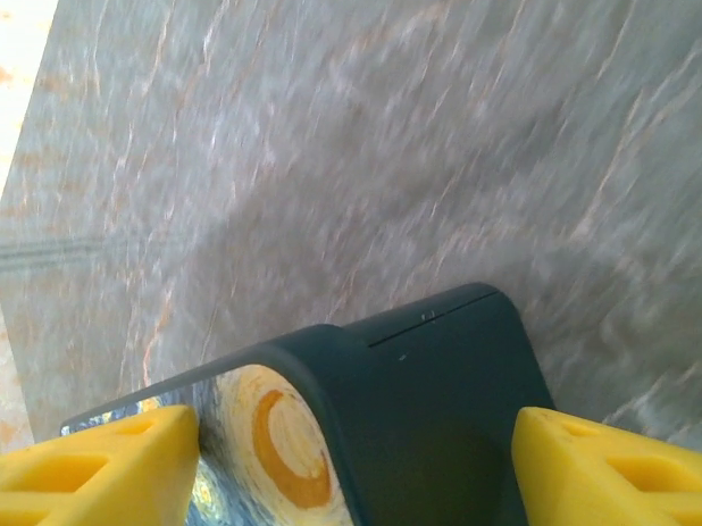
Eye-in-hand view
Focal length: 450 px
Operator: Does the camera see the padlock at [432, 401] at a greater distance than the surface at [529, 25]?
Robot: Nope
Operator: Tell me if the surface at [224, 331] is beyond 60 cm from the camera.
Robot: Nope
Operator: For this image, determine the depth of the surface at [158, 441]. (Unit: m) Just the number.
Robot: 0.077
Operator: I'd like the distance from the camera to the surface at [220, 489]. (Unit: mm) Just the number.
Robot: 91
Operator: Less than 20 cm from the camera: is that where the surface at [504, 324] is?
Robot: Yep
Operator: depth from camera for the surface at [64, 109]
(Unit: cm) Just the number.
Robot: 34.4
